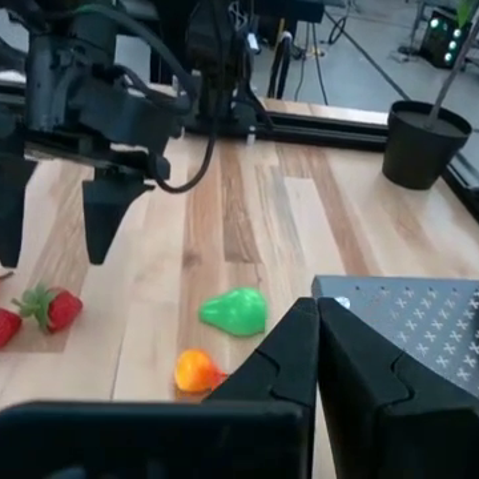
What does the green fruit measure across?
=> It's about 4.0 cm across.
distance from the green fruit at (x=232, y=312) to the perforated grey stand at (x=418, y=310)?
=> Close to 18.1 cm.
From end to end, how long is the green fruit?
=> Approximately 5.9 cm.
